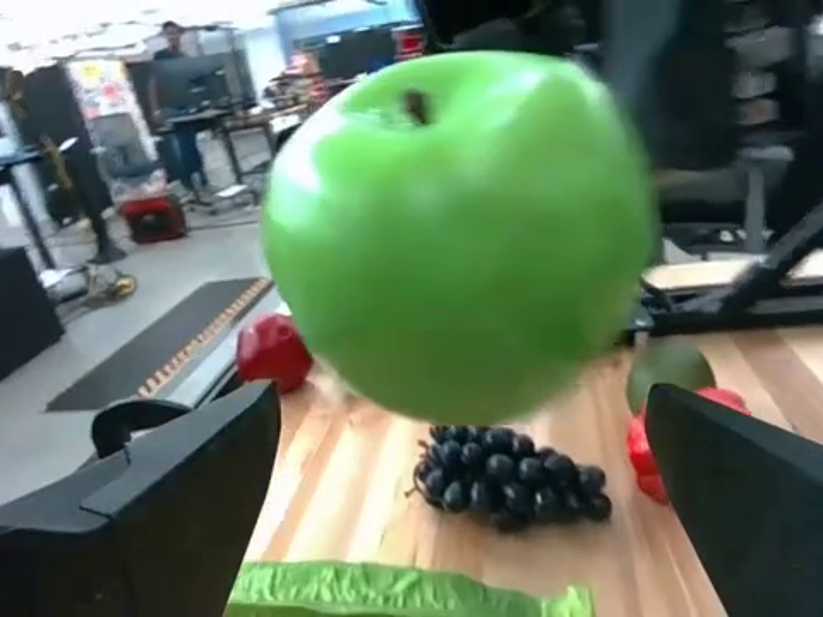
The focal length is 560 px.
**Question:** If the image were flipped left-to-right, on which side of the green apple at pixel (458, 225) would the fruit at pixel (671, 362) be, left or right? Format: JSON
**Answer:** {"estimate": "left"}

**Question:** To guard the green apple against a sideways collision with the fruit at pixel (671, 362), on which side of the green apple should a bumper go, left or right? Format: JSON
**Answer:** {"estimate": "right"}

